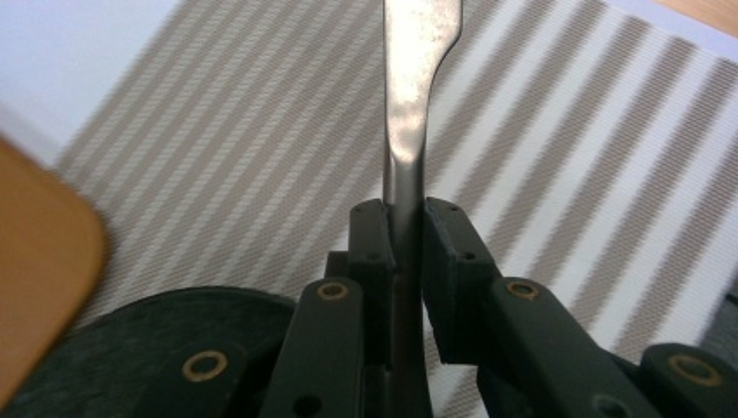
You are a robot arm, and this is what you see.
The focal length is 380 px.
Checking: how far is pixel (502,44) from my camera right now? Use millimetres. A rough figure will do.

188

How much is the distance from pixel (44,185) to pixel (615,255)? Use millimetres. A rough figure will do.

279

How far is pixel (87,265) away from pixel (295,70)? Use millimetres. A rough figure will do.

142

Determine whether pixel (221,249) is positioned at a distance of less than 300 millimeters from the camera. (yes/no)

yes

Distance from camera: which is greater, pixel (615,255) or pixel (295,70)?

pixel (295,70)

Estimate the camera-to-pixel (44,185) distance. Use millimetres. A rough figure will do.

193

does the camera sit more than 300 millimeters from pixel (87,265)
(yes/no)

no

